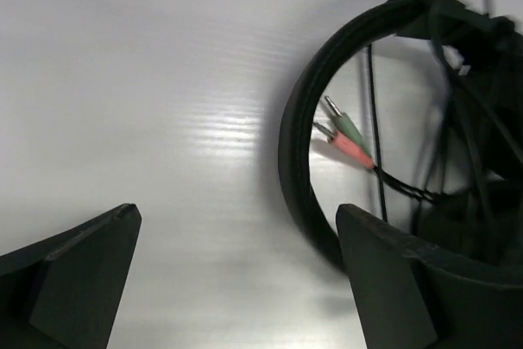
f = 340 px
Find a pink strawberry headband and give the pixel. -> not visible
